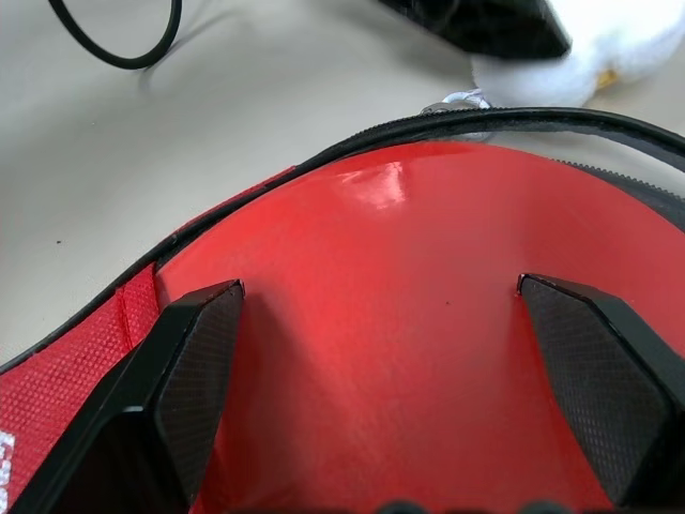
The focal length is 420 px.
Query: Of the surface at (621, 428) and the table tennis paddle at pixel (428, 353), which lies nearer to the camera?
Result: The surface at (621, 428).
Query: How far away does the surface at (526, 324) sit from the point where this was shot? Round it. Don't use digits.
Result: Ten centimetres.
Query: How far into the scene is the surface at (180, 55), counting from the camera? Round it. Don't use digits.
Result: Twenty-three centimetres.
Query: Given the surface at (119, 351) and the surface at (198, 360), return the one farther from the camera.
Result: The surface at (119, 351).
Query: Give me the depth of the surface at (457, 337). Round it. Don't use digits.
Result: Ten centimetres.
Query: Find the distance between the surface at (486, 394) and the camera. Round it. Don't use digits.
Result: Nine centimetres.
